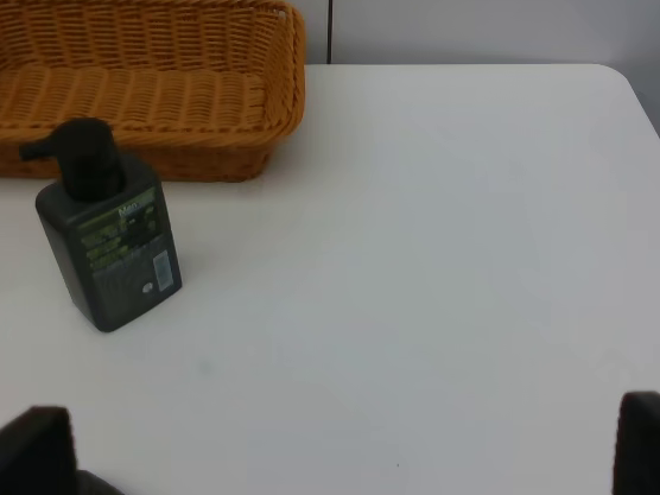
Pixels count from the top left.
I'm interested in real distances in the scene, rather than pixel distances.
**Between the spot at pixel (x=200, y=302) and the spot at pixel (x=147, y=33), how far is it? No need to be exact.**
About 286 millimetres

**Could you work out the distance between the spot at pixel (x=550, y=245) and the spot at pixel (x=351, y=437)? No need to be exact.**
About 212 millimetres

**Could you work out the distance between the spot at pixel (x=223, y=426) and the spot at pixel (x=452, y=459)? No need to be exact.**
About 130 millimetres

**Need depth of the spot at pixel (x=646, y=4) from the camera. No need to be exact.**
About 655 millimetres

